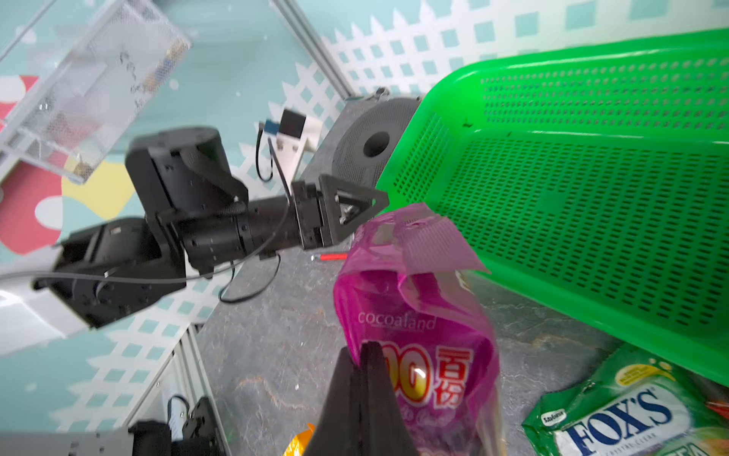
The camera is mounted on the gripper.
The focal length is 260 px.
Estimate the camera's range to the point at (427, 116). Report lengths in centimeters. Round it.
Roughly 39 cm from the viewpoint.
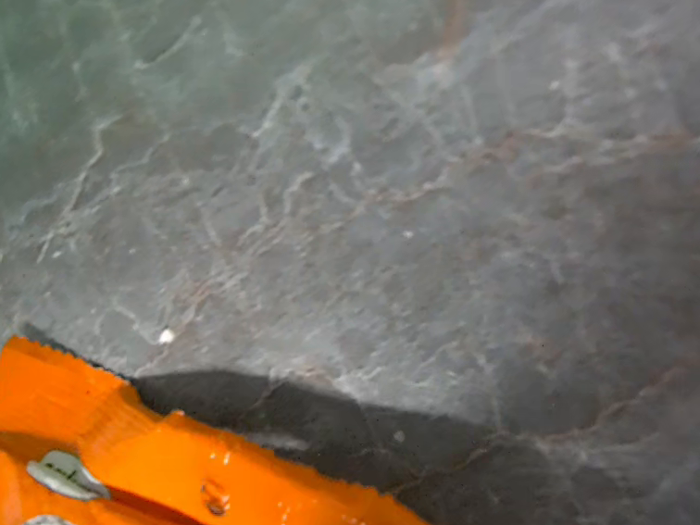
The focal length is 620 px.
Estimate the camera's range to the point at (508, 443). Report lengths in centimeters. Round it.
Roughly 9 cm from the viewpoint.
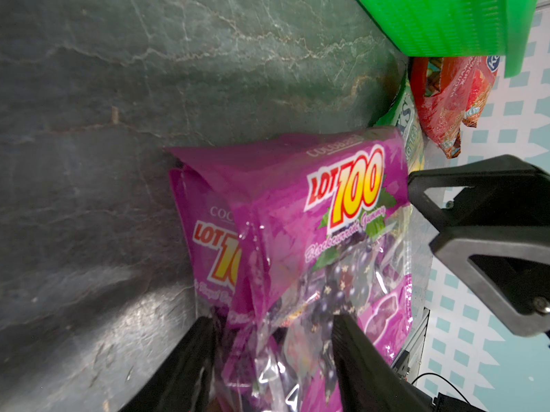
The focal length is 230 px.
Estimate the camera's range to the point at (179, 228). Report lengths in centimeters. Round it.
Roughly 11 cm from the viewpoint.
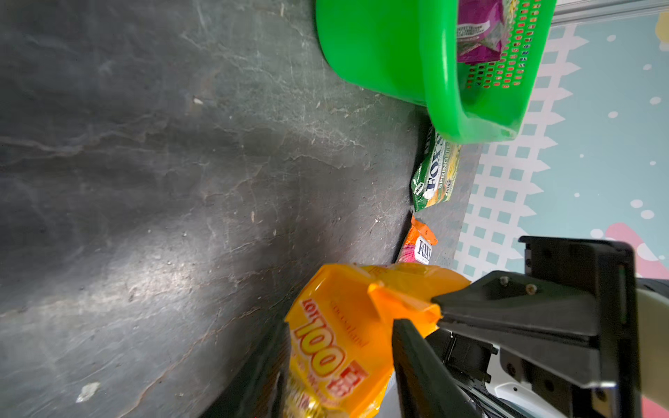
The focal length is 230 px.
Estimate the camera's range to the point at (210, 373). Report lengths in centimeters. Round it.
Roughly 15 cm from the viewpoint.
